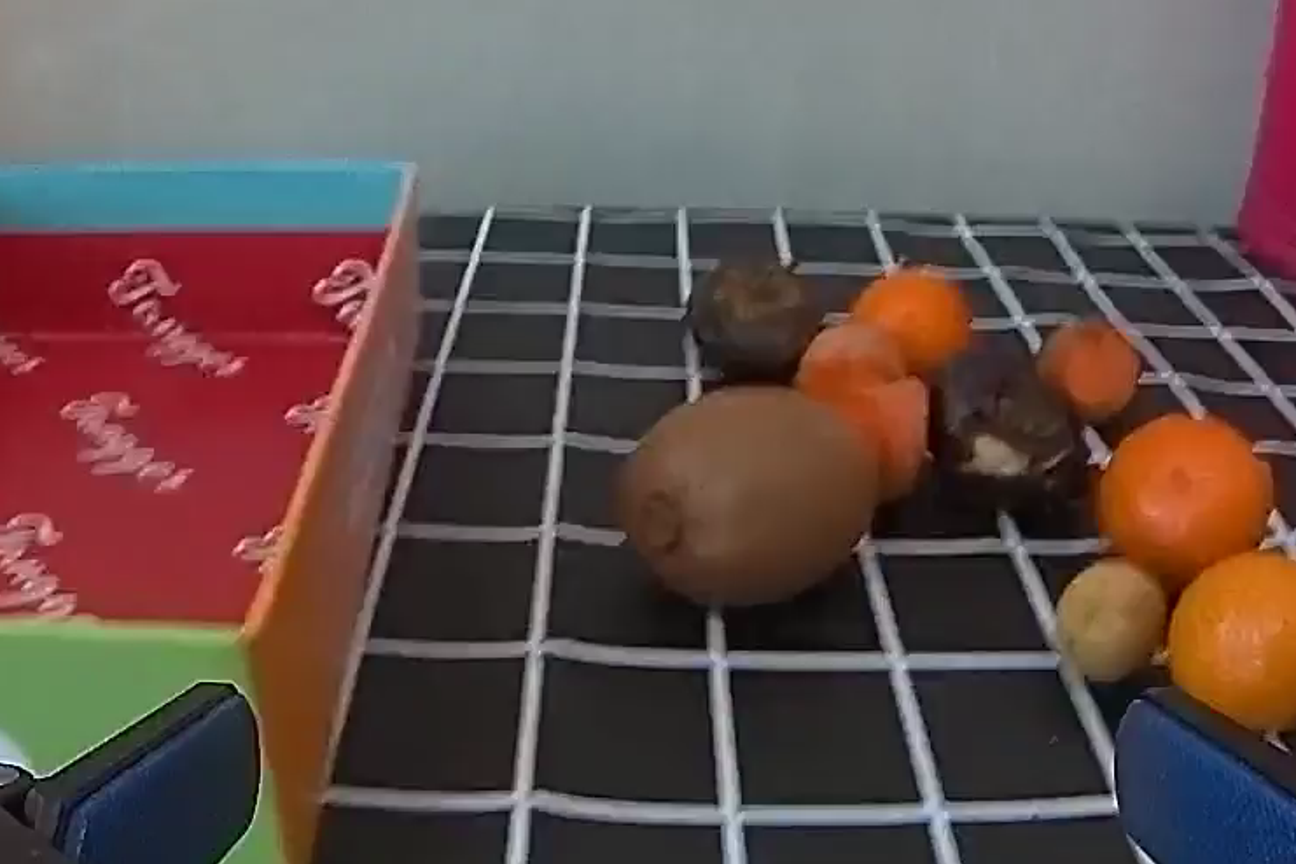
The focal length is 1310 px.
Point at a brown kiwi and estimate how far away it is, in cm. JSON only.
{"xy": [745, 497], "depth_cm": 27.6}
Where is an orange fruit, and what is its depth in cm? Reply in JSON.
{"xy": [1261, 630], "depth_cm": 24.4}
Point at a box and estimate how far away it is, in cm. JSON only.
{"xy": [46, 457], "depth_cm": 32.7}
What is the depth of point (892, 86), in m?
0.562
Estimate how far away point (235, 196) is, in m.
0.385
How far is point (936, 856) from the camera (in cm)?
22.6
